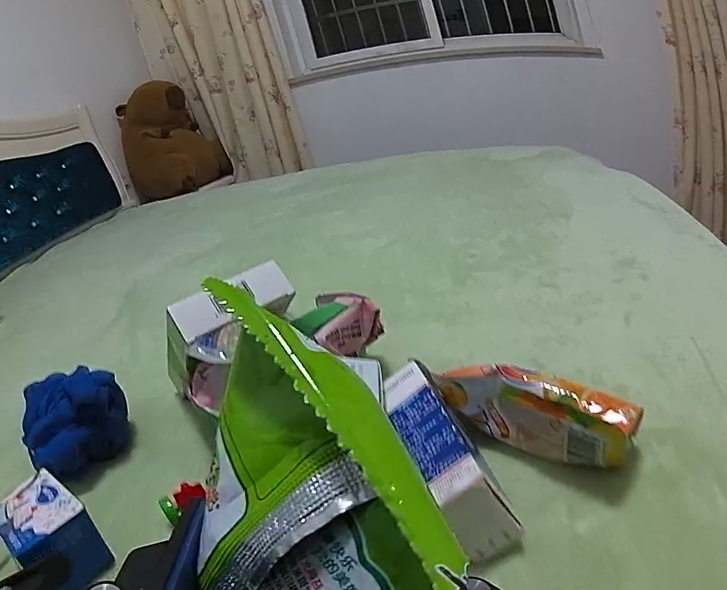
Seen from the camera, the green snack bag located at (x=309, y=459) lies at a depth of 8.3 centimetres.
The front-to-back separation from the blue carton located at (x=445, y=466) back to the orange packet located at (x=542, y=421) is 4.3 centimetres.
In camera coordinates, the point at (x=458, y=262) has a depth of 55.8 centimetres.
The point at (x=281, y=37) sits 215.7 centimetres from the camera.
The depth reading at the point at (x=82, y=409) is 30.3 centimetres.
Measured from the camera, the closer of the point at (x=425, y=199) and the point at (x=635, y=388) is the point at (x=635, y=388).
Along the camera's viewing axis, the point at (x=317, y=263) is 65.0 centimetres out.
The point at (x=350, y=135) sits 225.9 centimetres from the camera.
